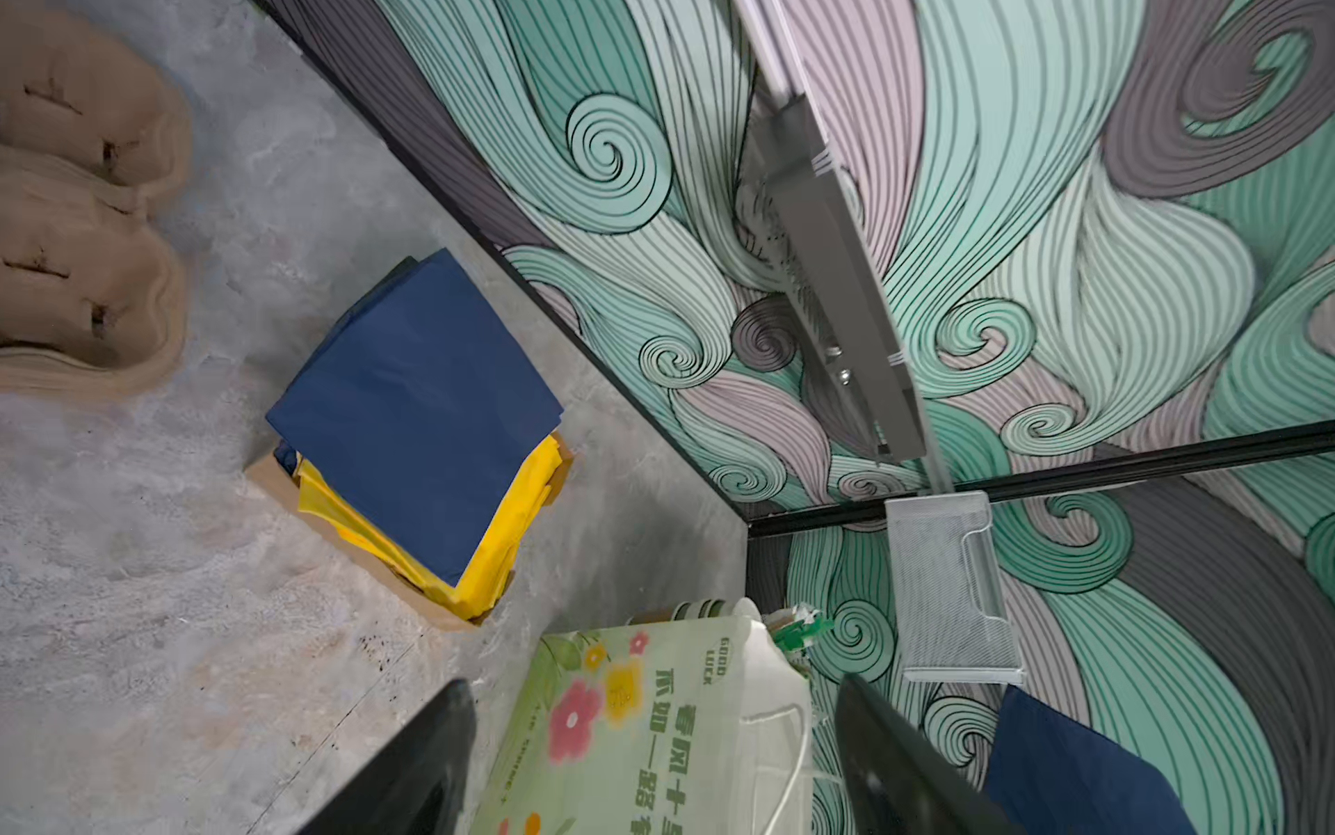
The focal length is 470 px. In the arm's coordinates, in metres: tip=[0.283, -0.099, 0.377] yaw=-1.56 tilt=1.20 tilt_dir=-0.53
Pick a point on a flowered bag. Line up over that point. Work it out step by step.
Flowered bag: pixel (619, 743)
Spot straight below the gripper: (177, 689)
Offset right in the image ≈ 0.251 m
Offset up in the image ≈ -0.039 m
Image right, in the arm's axes = (cos(yaw), sin(yaw)) = (cos(-1.56), sin(-1.56)) = (0.011, -1.000)
Image up, in the arm's axes = (-sin(yaw), cos(yaw)) = (1.000, 0.011)
Move = offset right · image right + offset up · image up = 0.251 · (0.011, -1.000) + (-0.039) · (1.000, 0.011) = (-0.036, -0.251) m
Target = tip + move = (0.283, -0.099) + (-0.036, -0.251) = (0.247, -0.350) m
Length of the move = √((-0.036)² + (-0.251)²) = 0.254 m
Lined up already (within 0.02 m)? 0.254 ≥ 0.02, so no
